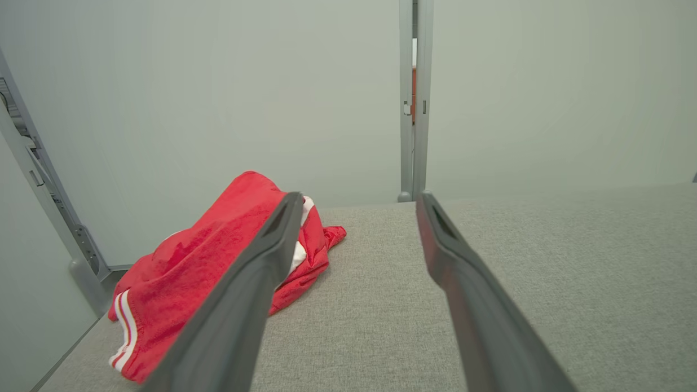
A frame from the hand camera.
Tell me if the spot at (x=399, y=245) is farther away than the spot at (x=96, y=7). Write 1 for yes and 0 for no. 0
i need the depth for the spot at (x=538, y=32)
Tell me briefly. Somewhere near 63.4 cm.
Not the pixel distance, the real one: how far is the spot at (x=339, y=175) from the spot at (x=340, y=374)? Tell me briefly. I get 59.0 cm.
What's the camera's distance to the spot at (x=261, y=196)? Tell me briefly. Around 33.3 cm.
Work out how far the spot at (x=399, y=245) is from the spot at (x=538, y=32). Tell me briefly. Estimated: 66.4 cm.
How far would I have to move to get from the spot at (x=261, y=196) to the spot at (x=96, y=7) in a straight line? Tell me briefly. Roughly 67.9 cm.
In terms of depth, which comes first from the camera: the spot at (x=580, y=139) or the spot at (x=340, y=374)? Tell me briefly. It looks like the spot at (x=340, y=374) is nearer.
In this picture, how far from the camera is the spot at (x=339, y=175)? Tell me briefly. 77.7 cm from the camera.
